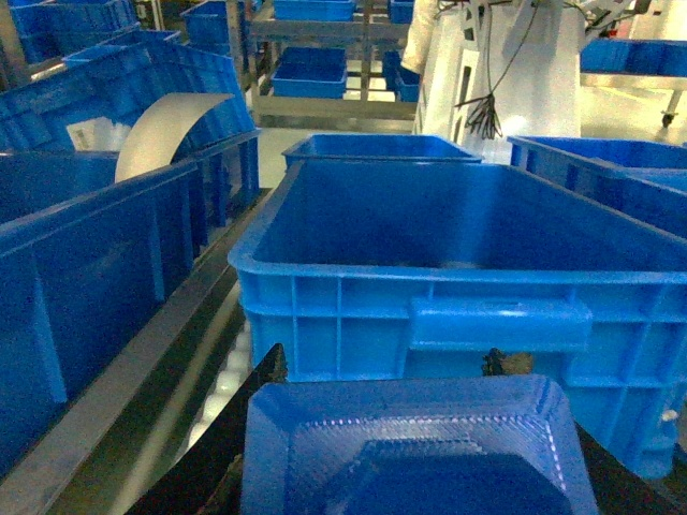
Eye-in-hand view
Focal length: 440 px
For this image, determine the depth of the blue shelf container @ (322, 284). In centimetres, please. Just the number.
24.4
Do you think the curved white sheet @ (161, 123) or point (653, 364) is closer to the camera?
point (653, 364)
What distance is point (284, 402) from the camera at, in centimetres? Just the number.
6.3
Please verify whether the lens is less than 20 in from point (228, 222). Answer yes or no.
No
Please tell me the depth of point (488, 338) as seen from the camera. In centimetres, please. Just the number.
24.4
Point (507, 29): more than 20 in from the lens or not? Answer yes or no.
Yes
